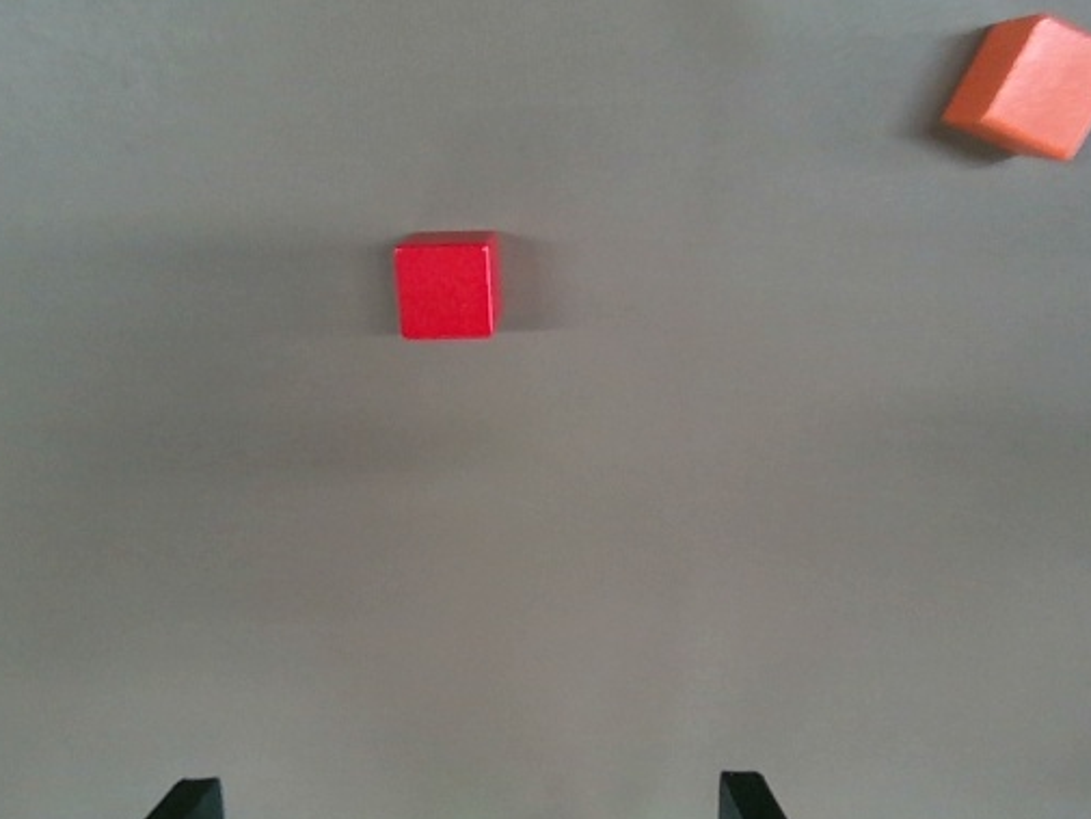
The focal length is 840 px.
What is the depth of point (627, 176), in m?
0.448
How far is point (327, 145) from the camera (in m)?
0.446
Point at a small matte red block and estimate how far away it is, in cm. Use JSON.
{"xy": [448, 269], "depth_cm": 42.9}
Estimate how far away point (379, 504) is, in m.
0.536
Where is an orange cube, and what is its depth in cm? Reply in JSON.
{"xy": [1033, 91], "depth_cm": 38.7}
